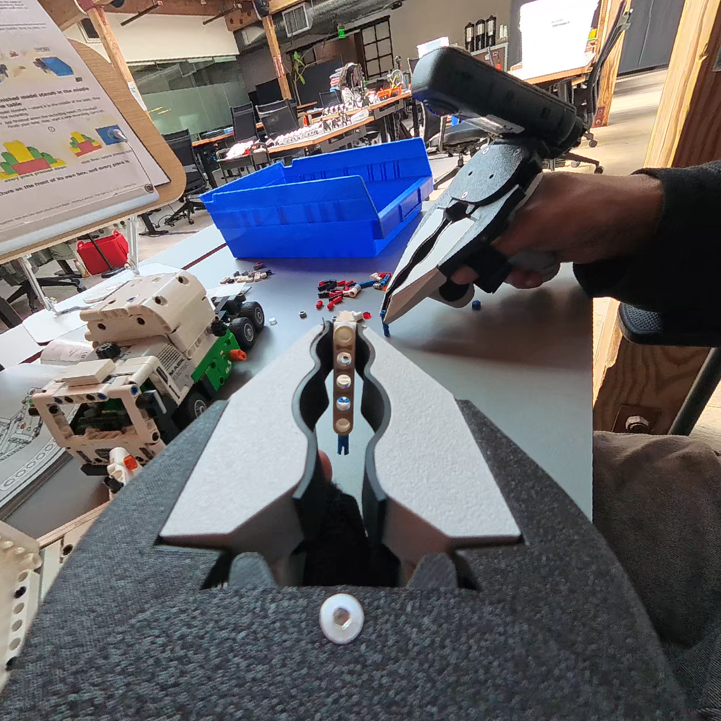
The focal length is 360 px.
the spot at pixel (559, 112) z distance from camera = 24.8 cm.
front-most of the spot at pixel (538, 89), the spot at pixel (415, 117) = The spot at pixel (538, 89).
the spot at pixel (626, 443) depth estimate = 34.9 cm.
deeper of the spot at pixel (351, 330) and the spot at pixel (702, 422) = The spot at pixel (702, 422).
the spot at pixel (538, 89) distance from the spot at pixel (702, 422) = 121.2 cm.
